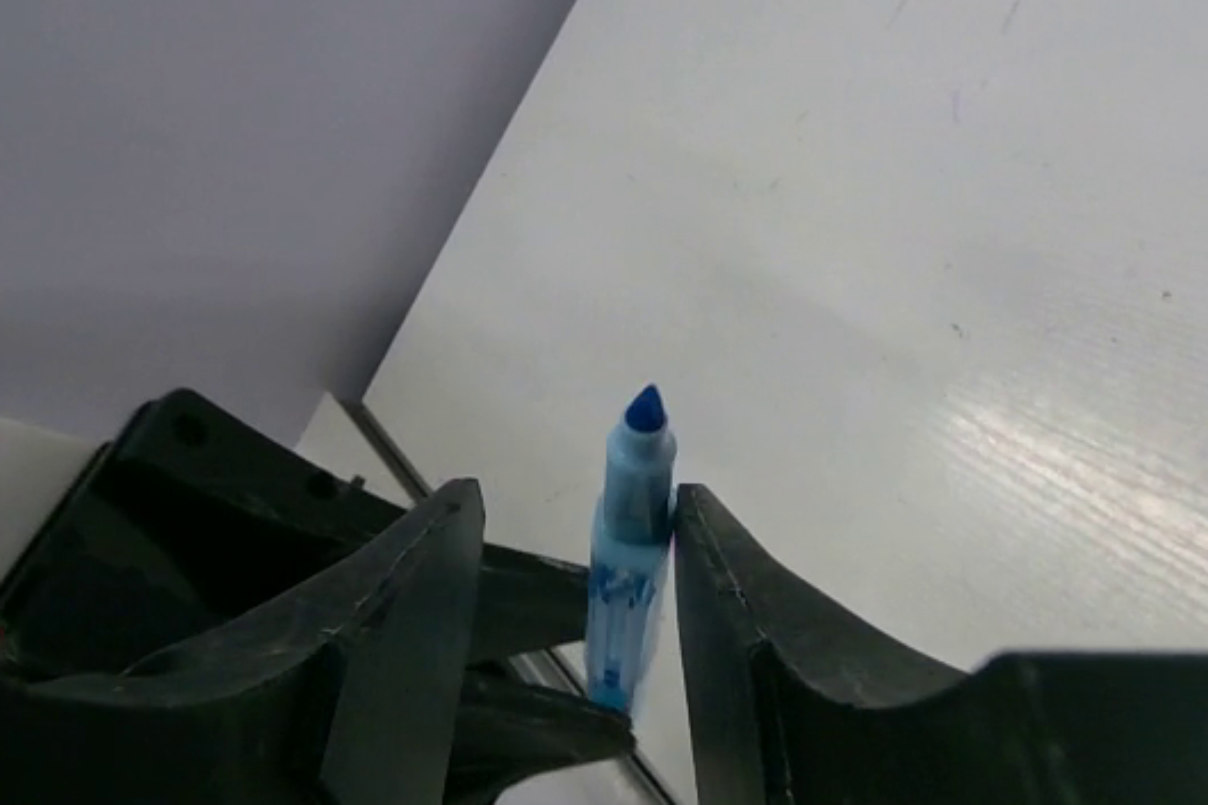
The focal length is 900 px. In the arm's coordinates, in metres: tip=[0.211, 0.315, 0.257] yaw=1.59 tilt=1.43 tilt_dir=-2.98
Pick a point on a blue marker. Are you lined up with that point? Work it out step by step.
Blue marker: at (630, 521)
Spot straight below the gripper: (1098, 693)
Error right in the image ≈ 0.008 m (as if seen from straight overhead; perspective puts the point's pixel left of the landing spot)
Error up in the image ≈ -0.003 m
Image right, in the arm's axes = (cos(yaw), sin(yaw)) = (cos(1.59), sin(1.59)) = (-0.019, 1.000)
Image up, in the arm's axes = (-sin(yaw), cos(yaw)) = (-1.000, -0.019)
Move = error right × image right + error up × image up = 0.008 × (-0.019, 1.000) + (-0.003) × (-1.000, -0.019) = (0.003, 0.008) m
Target = tip + move = (0.211, 0.315) + (0.003, 0.008) = (0.214, 0.323) m
Length of the move = √(0.003² + 0.008²) = 0.009 m
Lined up (within 0.02 m)? 0.009 < 0.02, so yes
